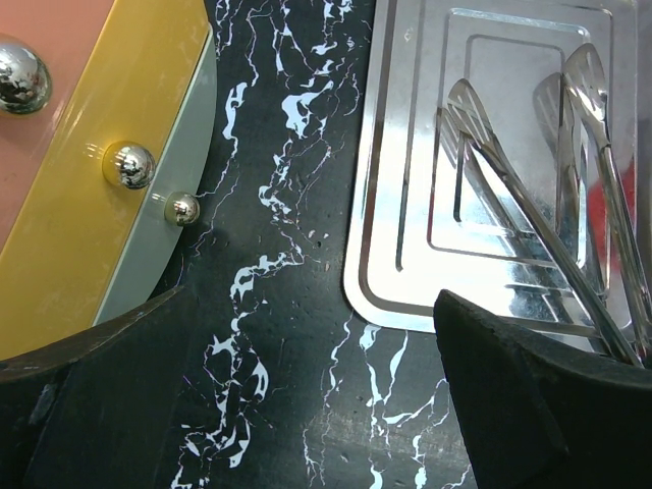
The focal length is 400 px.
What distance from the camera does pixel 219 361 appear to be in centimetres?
30.4

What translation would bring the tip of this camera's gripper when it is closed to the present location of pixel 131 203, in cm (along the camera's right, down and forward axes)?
(-9.7, -4.2, 6.1)

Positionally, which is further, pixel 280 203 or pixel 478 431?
pixel 280 203

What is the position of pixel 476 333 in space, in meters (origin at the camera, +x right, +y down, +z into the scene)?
(0.043, 0.023, 0.108)

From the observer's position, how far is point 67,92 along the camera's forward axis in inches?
5.68

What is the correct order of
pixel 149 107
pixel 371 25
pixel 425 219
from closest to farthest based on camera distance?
1. pixel 149 107
2. pixel 425 219
3. pixel 371 25

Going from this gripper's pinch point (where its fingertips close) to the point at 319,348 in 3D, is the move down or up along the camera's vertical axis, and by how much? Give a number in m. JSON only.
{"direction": "down", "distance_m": 0.059}

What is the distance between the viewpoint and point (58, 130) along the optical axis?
0.478 feet

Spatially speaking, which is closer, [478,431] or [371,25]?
[478,431]

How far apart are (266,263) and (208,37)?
0.529 feet

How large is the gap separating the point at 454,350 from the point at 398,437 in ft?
0.681

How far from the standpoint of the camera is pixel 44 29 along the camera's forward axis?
127mm

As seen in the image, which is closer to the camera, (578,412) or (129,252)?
(578,412)

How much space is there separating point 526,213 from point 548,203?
45 mm

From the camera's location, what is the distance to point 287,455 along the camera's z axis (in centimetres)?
29.5

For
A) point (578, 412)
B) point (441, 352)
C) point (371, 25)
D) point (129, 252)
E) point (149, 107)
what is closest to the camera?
point (578, 412)

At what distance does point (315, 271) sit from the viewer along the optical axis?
0.316 meters

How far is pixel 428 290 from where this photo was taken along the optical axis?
31.6 centimetres

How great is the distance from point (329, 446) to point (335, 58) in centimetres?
31.6

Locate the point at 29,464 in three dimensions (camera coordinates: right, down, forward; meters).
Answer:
(-0.050, 0.037, 0.068)

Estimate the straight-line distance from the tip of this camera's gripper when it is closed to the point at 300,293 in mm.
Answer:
165

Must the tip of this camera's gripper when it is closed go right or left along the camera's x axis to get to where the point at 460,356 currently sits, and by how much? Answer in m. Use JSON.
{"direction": "right", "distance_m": 0.045}

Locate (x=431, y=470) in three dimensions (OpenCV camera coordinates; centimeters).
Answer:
(8.5, 16.7, 29.7)

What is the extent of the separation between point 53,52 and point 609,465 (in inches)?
7.20

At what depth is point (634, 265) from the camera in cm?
29.7

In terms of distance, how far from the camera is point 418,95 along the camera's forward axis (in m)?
0.341

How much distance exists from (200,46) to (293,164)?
121 mm
